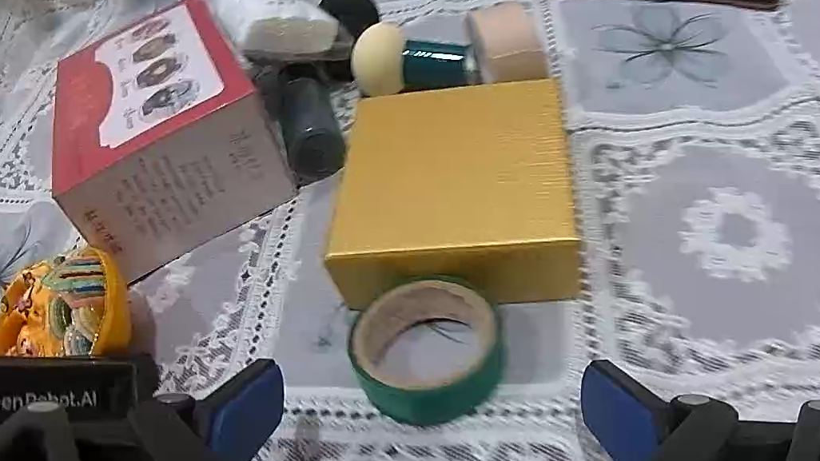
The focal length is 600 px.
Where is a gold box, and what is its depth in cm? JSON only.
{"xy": [457, 184], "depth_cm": 20.7}
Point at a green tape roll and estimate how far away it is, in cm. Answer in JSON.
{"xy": [428, 346], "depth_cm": 20.0}
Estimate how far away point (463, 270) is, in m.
0.197
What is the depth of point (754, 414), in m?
0.157
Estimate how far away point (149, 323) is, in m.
0.235
